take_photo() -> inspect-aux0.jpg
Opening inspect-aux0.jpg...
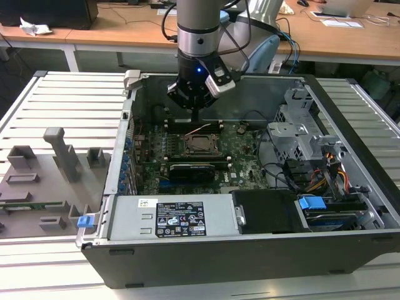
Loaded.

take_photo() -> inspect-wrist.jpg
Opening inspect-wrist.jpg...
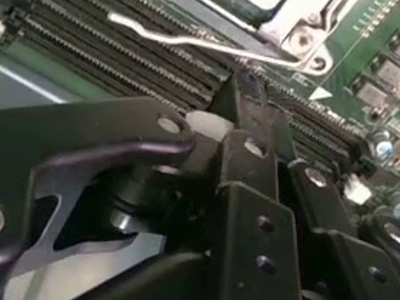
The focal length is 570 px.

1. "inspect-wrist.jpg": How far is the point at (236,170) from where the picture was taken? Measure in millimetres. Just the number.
107
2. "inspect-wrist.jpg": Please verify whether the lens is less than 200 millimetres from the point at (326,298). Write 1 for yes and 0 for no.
1
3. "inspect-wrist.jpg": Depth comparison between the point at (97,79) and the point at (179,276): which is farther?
point at (97,79)
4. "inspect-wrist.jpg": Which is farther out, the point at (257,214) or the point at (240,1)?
point at (240,1)
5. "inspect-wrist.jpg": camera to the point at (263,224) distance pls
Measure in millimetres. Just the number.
94
